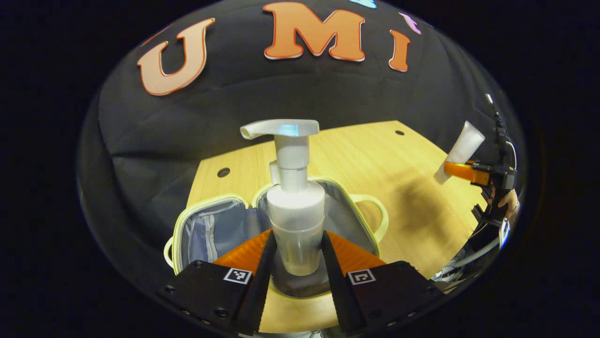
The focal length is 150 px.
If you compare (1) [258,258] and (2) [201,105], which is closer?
(1) [258,258]

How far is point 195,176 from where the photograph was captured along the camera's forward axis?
1.833 ft

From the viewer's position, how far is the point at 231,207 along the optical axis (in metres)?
0.382

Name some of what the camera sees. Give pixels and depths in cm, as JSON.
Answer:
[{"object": "white pump bottle", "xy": [294, 206], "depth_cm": 9.7}, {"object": "open yellow suitcase", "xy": [220, 225], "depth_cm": 33.9}, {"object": "suitcase handle", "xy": [375, 211], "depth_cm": 34.1}]

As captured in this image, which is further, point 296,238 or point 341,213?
point 341,213

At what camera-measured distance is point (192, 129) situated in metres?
0.460

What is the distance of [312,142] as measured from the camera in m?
0.670

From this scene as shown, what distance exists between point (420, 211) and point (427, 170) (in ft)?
0.875

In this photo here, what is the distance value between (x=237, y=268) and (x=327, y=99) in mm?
642

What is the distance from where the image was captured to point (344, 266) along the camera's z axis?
7.9 centimetres

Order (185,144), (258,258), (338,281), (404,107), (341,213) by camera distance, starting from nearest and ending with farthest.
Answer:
1. (338,281)
2. (258,258)
3. (341,213)
4. (185,144)
5. (404,107)

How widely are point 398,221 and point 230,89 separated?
676 millimetres

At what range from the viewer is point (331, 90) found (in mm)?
508

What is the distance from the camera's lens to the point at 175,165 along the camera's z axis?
543 mm

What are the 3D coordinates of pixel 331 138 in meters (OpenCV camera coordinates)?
(0.154, -0.178, 0.681)

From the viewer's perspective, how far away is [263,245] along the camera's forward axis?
0.372 feet

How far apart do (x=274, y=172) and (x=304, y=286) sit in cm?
26.5

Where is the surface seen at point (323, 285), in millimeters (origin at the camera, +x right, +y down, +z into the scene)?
(46, 245, 206)
